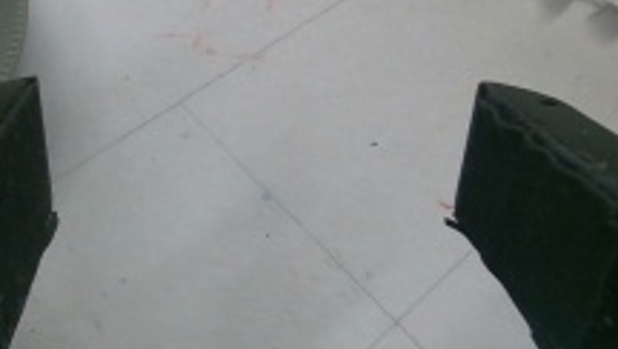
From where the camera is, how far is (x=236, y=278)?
168 mm

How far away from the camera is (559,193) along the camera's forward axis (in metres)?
0.09

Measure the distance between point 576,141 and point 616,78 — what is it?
0.16m

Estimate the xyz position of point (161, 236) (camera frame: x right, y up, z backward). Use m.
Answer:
(-0.042, -0.017, -0.170)

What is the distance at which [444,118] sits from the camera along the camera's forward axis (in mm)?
209

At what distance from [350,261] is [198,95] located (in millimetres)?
71

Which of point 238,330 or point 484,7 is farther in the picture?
point 484,7

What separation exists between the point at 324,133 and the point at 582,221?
0.387 feet

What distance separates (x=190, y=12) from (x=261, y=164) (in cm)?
6.6

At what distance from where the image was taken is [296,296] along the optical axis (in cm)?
16.9

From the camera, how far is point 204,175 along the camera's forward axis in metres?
0.18

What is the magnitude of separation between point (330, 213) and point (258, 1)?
0.284 feet

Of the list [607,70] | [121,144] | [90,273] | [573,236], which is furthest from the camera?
[607,70]

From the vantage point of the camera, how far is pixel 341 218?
18.4cm

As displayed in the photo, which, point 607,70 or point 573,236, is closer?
point 573,236

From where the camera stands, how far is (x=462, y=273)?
182 millimetres

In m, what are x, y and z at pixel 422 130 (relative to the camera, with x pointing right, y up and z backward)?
(0.035, 0.014, -0.206)

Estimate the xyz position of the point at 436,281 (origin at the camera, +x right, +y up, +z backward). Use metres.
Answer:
(0.034, -0.030, -0.179)

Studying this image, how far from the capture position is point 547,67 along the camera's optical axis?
22.9 cm

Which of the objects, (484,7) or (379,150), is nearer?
(379,150)

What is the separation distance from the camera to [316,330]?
165mm

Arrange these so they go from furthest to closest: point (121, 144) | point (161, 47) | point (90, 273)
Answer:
point (161, 47) > point (121, 144) > point (90, 273)

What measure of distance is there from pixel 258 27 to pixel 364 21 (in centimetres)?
3.8
